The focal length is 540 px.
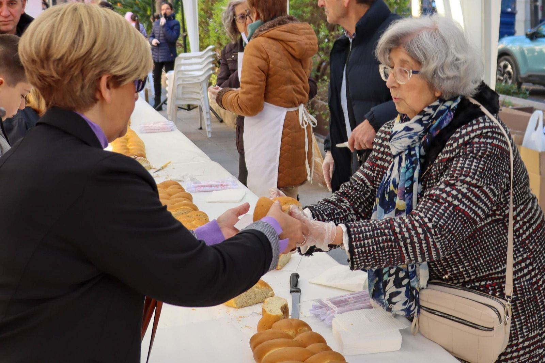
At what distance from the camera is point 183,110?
11.8 meters

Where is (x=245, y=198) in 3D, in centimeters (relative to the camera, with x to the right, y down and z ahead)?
(-16, 10, 327)

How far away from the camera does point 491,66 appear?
11.2 feet

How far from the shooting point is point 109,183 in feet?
3.55

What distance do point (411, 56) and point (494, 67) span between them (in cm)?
190

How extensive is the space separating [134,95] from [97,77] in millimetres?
126

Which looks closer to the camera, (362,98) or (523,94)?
(362,98)

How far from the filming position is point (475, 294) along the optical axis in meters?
1.66

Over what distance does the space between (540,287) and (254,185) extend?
8.62ft

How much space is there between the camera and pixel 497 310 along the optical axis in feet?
5.32

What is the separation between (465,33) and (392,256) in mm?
831

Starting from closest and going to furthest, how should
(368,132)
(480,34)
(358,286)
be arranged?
1. (358,286)
2. (368,132)
3. (480,34)

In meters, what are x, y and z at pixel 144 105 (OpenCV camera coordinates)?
(-1.57, -0.94, 6.61)

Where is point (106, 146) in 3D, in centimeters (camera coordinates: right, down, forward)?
(-39, -8, 127)

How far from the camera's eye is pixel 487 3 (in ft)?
10.8

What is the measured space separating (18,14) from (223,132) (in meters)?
6.04

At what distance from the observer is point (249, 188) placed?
13.9ft

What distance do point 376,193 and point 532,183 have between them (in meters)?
2.49

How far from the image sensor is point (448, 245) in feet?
5.40

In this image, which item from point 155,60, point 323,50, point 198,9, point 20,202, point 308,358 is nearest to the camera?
point 20,202

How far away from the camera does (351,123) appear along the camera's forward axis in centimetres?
331

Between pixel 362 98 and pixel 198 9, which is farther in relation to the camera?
pixel 198 9
